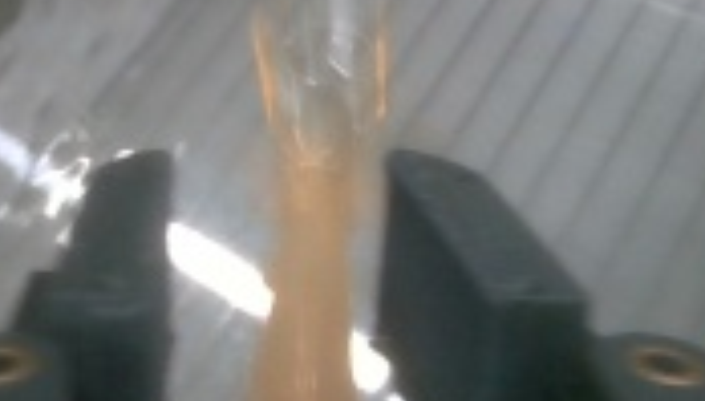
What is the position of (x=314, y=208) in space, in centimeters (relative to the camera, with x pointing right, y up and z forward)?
(-0.9, -0.2, 18.9)

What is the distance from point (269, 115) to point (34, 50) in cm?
5.6

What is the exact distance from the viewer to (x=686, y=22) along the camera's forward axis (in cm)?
22.4

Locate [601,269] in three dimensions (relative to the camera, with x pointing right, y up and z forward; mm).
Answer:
(51, -14, 199)

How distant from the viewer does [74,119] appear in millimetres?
205

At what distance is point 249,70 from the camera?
21.3 cm

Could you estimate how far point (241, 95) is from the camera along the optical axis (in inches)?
8.27

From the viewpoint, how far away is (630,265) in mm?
200

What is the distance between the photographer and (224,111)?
0.684ft

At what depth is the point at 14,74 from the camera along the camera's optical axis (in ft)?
0.58

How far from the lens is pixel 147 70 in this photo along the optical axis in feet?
0.70

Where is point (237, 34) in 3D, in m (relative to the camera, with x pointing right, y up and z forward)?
(-0.029, 0.041, 0.217)

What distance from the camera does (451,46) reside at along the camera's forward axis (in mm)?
218
